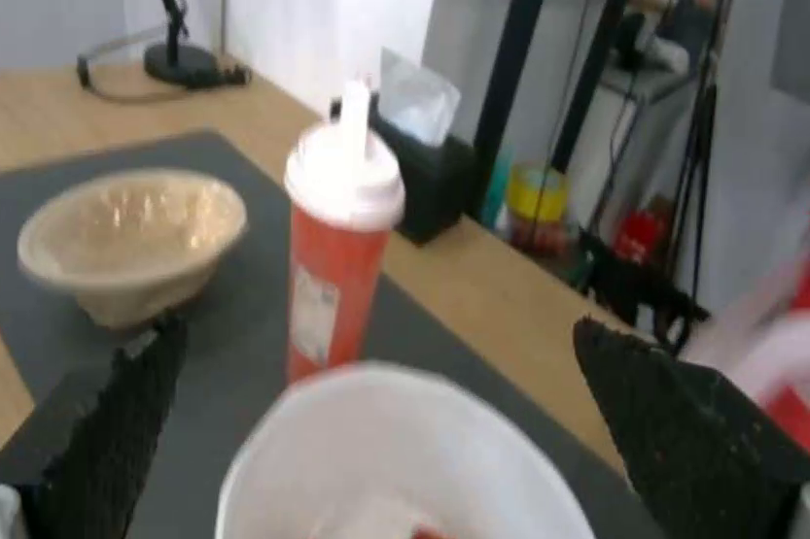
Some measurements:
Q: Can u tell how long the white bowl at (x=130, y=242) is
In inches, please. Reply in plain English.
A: The maximum extent of the white bowl at (x=130, y=242) is roughly 7.9 inches.
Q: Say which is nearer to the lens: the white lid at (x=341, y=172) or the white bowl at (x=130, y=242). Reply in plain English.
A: Measured from the camera, the closer of the white lid at (x=341, y=172) and the white bowl at (x=130, y=242) is the white lid.
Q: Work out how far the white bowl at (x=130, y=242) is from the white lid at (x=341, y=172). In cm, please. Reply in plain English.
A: In the real scene, the white bowl at (x=130, y=242) and the white lid at (x=341, y=172) are separated by 28.9 centimeters, point to point.
